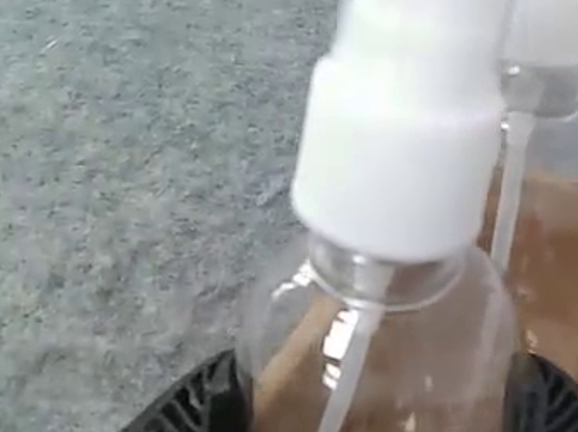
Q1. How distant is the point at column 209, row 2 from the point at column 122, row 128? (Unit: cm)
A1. 9.8

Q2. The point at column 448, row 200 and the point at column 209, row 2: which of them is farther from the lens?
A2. point at column 209, row 2

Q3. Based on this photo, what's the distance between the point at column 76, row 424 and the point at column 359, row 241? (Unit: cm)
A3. 16.6

